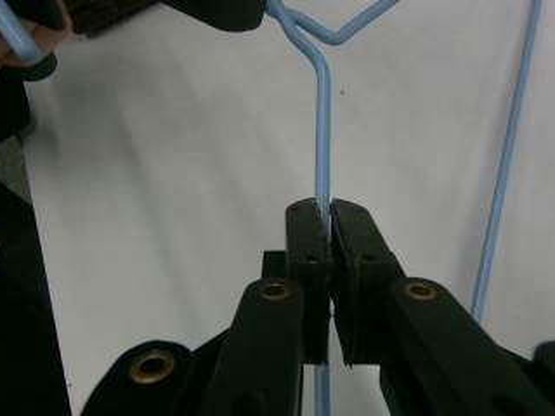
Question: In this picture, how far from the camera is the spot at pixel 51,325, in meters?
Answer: Maybe 0.291 m.

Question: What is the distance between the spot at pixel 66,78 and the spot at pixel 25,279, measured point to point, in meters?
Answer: Estimated: 0.184 m.

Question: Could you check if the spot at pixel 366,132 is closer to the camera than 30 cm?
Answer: Yes

